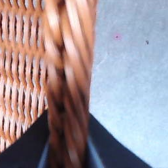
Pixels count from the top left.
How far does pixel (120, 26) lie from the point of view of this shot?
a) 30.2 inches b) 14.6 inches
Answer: b
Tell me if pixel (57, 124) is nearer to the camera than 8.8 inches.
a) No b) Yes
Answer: b
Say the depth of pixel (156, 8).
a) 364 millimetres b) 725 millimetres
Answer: a
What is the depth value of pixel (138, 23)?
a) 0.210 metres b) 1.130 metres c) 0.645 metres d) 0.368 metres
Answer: d
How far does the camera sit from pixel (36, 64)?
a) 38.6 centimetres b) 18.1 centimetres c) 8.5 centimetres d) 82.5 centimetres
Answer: b
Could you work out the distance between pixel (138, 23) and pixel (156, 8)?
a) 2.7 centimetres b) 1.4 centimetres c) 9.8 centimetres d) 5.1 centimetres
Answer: a
